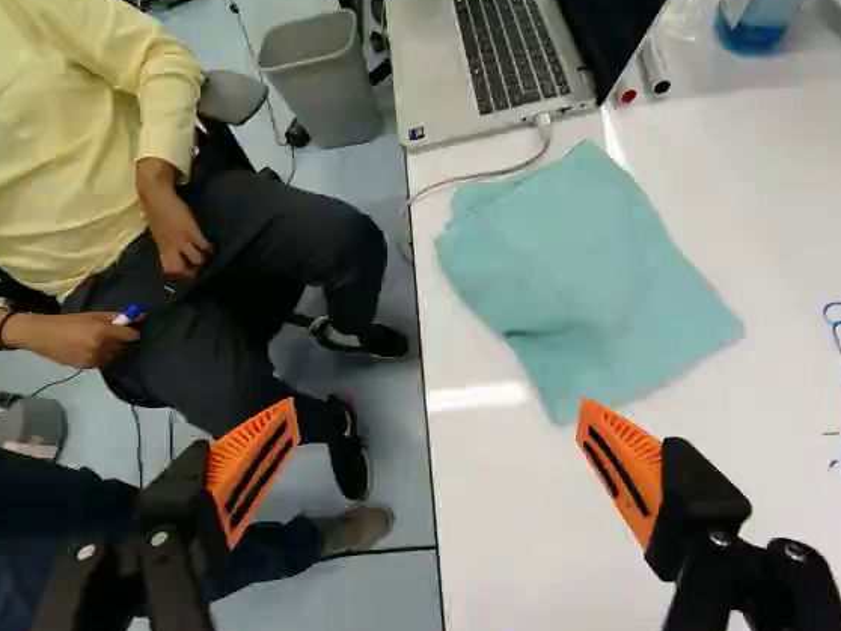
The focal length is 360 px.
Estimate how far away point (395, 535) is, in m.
0.992
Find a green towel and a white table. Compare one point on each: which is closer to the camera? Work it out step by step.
Green towel: at (585, 276), depth ≈ 30.5 cm
White table: at (538, 586), depth ≈ 25.7 cm
Depths: 25.7 < 30.5
Closer: white table
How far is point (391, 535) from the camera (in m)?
0.994
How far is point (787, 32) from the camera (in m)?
0.396
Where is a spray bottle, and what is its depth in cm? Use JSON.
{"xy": [764, 0], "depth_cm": 34.7}
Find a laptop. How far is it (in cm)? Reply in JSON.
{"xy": [499, 36], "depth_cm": 45.1}
